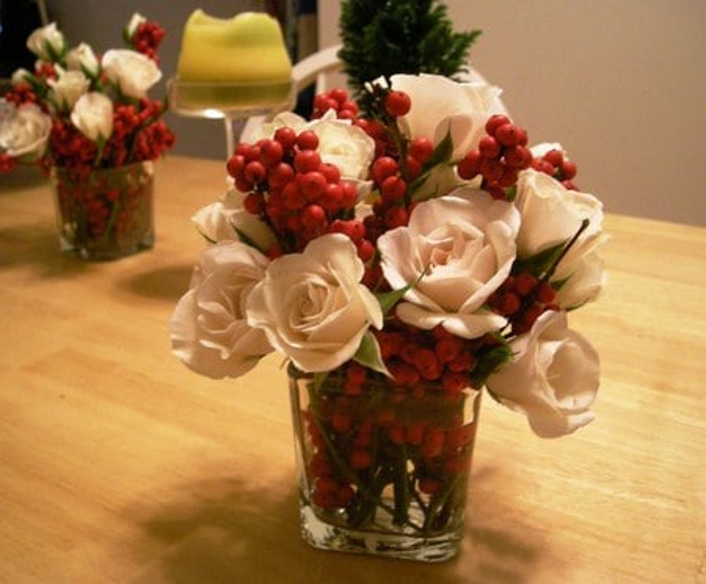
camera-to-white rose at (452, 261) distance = 509 millimetres
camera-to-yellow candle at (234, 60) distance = 983 millimetres
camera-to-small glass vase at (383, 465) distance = 559 millimetres
